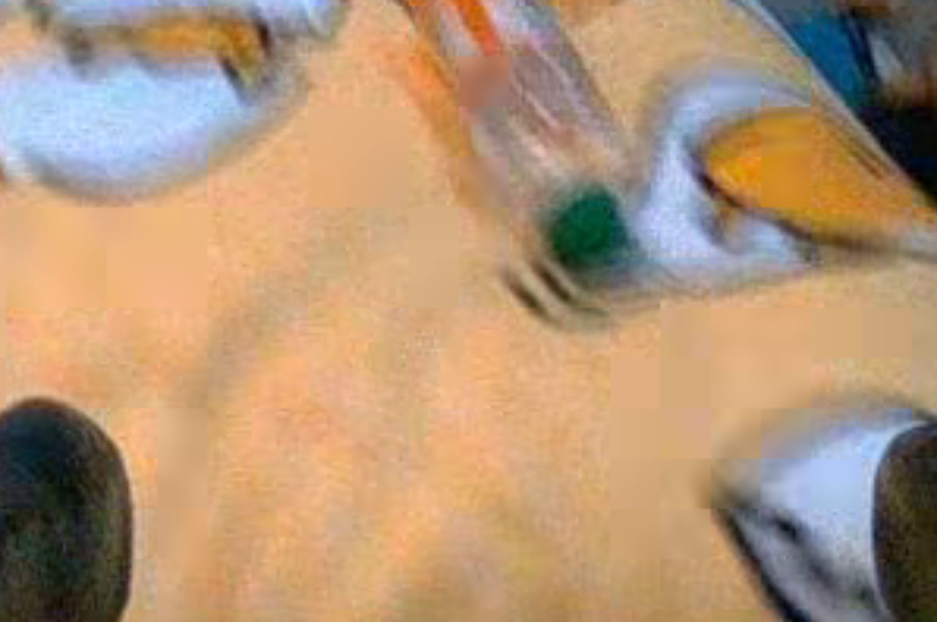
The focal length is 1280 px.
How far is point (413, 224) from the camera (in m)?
0.43
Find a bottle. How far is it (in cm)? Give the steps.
Position in the image: (551, 152)
Edges: (471, 139), (589, 80)
Span in pixels = √((589 - 471)² + (139 - 80)²) = 132 px
Real span ≈ 5.0 cm
Distance = focal length · real span / span in pixels = 1280 · 5.0 / 132 = 48.5 cm
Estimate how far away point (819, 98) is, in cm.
55.2
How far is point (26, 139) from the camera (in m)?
0.47
